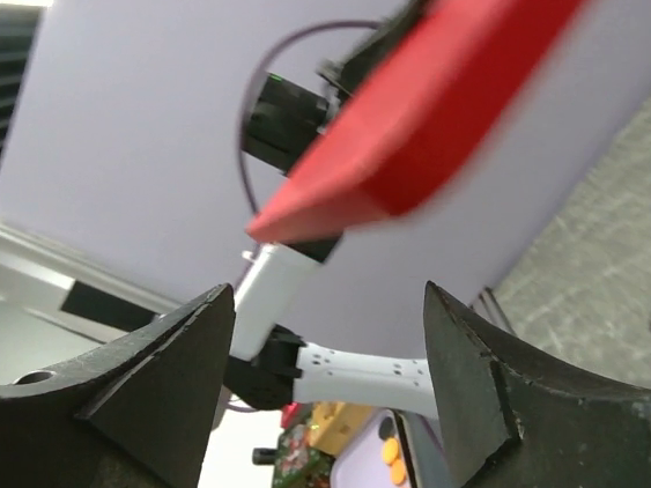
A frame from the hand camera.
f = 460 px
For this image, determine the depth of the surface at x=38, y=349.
291.3 cm
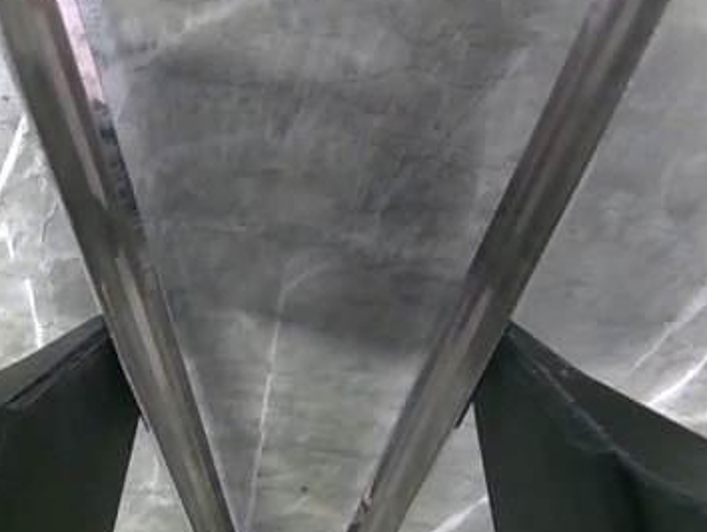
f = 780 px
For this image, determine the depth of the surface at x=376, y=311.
15.1 cm
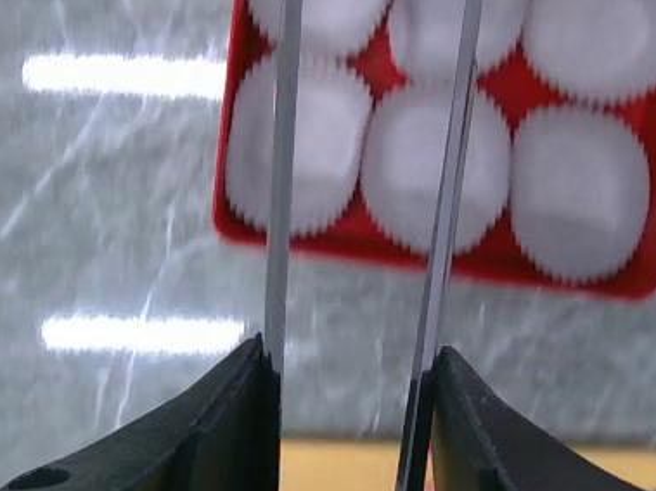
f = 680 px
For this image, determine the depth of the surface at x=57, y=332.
36.2 cm
